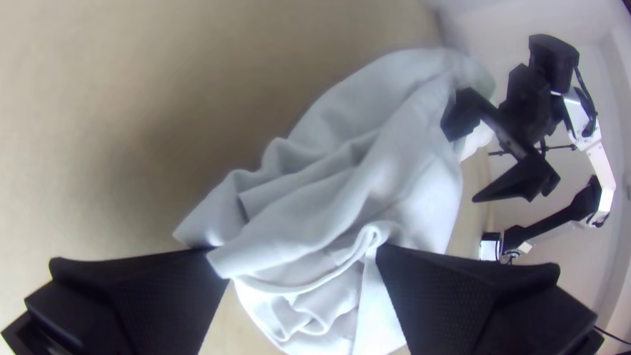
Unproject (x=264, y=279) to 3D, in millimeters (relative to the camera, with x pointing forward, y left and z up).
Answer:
(94, 21, -42)

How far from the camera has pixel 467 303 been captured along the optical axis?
0.05m

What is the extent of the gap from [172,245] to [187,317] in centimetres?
5.6

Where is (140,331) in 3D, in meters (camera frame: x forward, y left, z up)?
(0.040, 0.042, -0.037)

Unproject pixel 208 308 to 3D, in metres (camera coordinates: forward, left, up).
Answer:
(0.077, 0.040, -0.049)

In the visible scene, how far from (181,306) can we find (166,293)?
0.034ft

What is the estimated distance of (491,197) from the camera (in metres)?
0.18

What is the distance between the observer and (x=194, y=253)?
71 mm

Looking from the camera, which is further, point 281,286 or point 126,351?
point 281,286

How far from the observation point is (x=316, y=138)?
13.0 cm

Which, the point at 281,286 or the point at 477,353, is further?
the point at 281,286

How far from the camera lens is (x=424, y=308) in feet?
0.21

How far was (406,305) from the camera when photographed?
0.07 m

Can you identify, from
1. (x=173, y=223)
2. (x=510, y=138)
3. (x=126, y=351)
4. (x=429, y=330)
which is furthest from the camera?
(x=510, y=138)

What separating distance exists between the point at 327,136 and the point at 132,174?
103 mm

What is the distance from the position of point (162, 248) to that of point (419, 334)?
0.392 feet

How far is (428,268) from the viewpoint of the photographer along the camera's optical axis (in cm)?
6.6

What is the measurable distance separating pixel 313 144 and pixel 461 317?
0.10 meters

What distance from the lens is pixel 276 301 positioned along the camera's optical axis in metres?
0.10

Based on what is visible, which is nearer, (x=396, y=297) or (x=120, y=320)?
(x=120, y=320)

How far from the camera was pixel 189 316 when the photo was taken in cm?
6.3

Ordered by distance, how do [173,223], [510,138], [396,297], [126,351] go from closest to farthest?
[126,351] → [396,297] → [173,223] → [510,138]

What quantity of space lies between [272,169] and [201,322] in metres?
0.08
